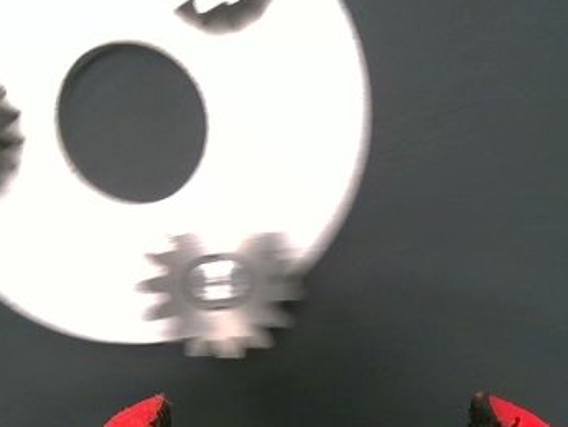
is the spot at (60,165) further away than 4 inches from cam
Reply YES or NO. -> YES
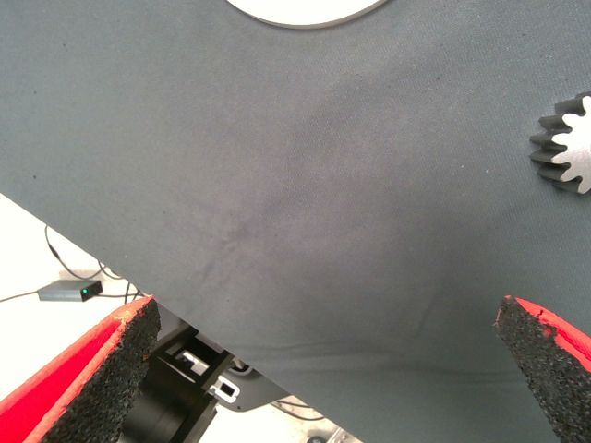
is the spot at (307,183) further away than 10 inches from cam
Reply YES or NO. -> NO
